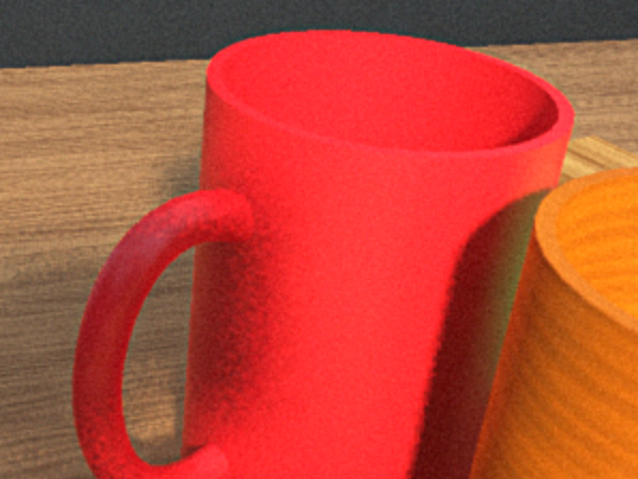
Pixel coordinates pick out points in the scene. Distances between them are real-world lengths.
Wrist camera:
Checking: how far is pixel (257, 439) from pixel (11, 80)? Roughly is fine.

14 inches.

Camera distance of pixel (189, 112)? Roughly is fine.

20 inches.

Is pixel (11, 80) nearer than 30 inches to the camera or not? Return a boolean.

True

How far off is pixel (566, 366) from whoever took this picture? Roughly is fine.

6 inches.

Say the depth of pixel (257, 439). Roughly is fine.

9 inches.

